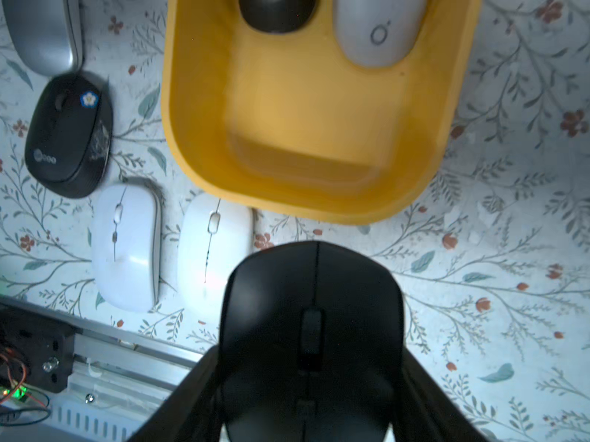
**Question:** Fingers open to 10cm. Is the white mouse near (125,227) too wide for them? Answer yes or no.
**Answer:** no

**Question:** The dark mouse near (312,323) doesn't move. Which way, right or left, does the white mouse near (125,227) need to travel in the image to reach it?
**Answer:** right

**Question:** which way does the white mouse near (125,227) move in the image to get to the black mouse near (68,139), up or down?
**Answer:** up

**Question:** In the photo, is the dark mouse near (312,323) right or left of the black mouse near (68,139)?
**Answer:** right

**Question:** Does the dark mouse near (312,323) have to move farther from or closer to the camera to get to the black mouse near (68,139)?
**Answer:** farther

**Question:** Suppose the white mouse near (125,227) doesn't move. Would the dark mouse near (312,323) have to travel farther from the camera or closer to the camera to reach it?
**Answer:** farther

